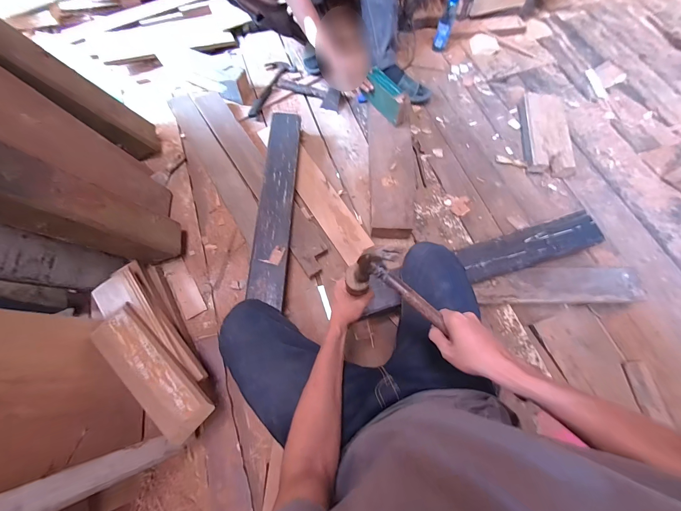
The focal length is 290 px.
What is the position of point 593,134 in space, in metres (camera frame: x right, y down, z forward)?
(0.942, -0.449, 1.080)

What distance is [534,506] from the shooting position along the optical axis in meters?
0.190

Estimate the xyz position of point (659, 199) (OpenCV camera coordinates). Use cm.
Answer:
(106.4, -18.6, 96.8)

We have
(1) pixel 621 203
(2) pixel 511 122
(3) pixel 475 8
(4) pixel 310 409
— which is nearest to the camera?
(4) pixel 310 409

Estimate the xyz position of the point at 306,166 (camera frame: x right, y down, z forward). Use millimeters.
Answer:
(-117, -308, 1003)

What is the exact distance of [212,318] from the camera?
2.772 feet

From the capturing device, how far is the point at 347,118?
3.638ft

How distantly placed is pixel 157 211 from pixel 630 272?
1371 millimetres

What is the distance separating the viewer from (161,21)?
1.193 metres

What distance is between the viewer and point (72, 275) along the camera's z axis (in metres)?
0.729

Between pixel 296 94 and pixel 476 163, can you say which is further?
pixel 296 94

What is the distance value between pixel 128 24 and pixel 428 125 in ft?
4.227

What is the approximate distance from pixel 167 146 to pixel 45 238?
1.715ft

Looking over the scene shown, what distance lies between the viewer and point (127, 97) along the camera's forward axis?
110.2 cm

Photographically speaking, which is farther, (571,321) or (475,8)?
(475,8)

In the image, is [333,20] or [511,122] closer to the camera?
[511,122]

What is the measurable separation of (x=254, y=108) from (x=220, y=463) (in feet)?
3.697

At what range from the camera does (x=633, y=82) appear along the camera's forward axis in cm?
120.6

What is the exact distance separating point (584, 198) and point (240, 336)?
3.769 ft

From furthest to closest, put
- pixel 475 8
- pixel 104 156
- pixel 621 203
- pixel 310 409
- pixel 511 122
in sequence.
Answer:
pixel 475 8, pixel 511 122, pixel 621 203, pixel 104 156, pixel 310 409

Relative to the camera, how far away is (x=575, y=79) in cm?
119.2

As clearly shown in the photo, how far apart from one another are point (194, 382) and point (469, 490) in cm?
62.7

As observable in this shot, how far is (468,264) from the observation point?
2.603 feet
